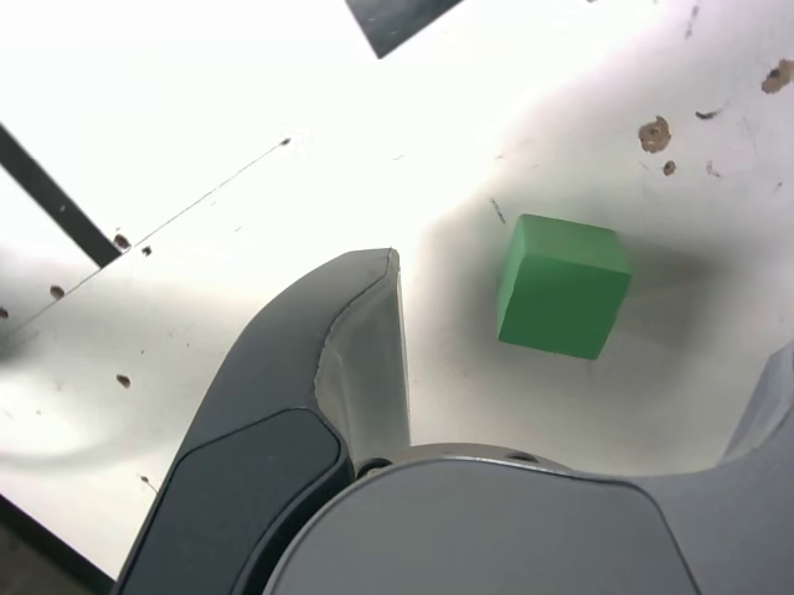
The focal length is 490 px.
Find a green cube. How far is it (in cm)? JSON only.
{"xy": [566, 279], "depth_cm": 17.3}
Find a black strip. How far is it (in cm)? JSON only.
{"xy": [29, 174], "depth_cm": 24.0}
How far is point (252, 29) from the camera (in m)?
0.186
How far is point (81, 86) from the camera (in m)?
0.211
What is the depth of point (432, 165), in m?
0.201
